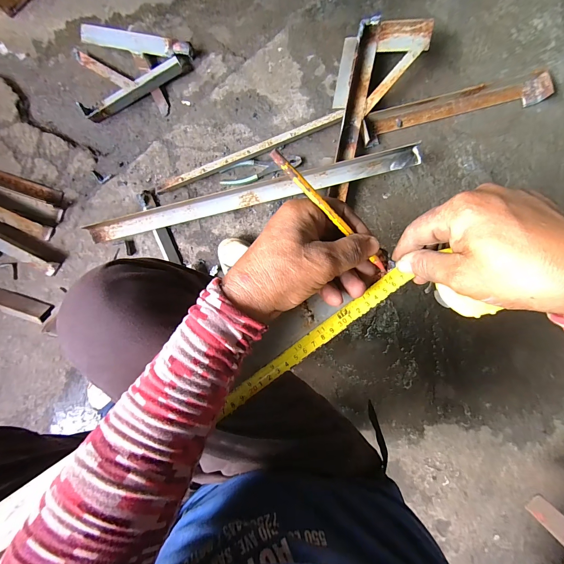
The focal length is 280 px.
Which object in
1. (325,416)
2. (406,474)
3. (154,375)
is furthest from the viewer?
(406,474)

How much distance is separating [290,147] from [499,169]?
0.537 metres

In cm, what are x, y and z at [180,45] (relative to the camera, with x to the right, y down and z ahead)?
(-24.2, -56.3, 67.5)

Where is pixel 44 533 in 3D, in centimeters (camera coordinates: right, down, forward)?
(-12.5, 13.2, 14.9)

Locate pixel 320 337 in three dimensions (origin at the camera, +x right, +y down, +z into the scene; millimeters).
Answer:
(35, 50, 256)

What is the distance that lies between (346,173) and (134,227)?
1.705 feet

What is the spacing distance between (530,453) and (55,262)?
1302 millimetres

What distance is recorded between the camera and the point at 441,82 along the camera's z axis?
2.350 feet

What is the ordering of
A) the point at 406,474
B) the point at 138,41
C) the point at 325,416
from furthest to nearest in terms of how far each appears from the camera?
the point at 406,474, the point at 138,41, the point at 325,416

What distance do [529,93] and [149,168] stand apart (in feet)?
3.218

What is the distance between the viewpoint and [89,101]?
27.64 inches

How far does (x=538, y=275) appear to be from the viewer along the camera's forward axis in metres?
0.164

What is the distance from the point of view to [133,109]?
706 millimetres

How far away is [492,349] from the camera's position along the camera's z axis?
2.369 feet

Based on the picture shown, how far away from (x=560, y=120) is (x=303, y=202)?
3.116ft

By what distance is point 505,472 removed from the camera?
742mm

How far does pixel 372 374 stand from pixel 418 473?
0.933 feet

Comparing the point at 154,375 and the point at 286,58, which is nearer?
the point at 154,375

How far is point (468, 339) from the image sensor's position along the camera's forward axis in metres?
0.721

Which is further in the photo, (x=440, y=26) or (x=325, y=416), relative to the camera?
(x=440, y=26)

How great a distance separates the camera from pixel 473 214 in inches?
7.31

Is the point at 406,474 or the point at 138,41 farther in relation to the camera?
the point at 406,474

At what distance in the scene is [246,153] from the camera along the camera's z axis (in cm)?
69.5
